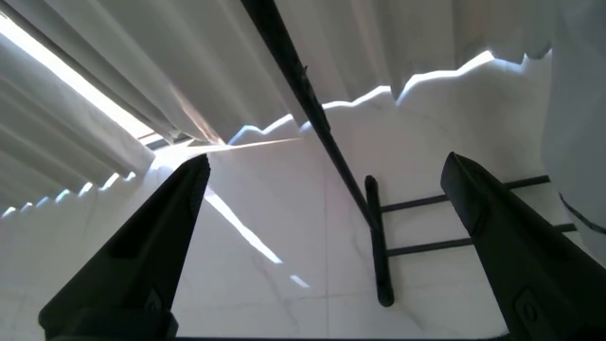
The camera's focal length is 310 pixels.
Measured from the camera, point (301, 136) is 1.32 m away.
From the lens, point (243, 97) is about 1.32 m away.
The distance between the camera and point (114, 184) comes out to 1.70 m.
Along the camera's viewing axis, point (59, 234) is 1.64 m out.
As far as I can tell, point (441, 14) is 1.02 m from the camera.
The distance from point (405, 126) to point (59, 234) is 1.83 m.
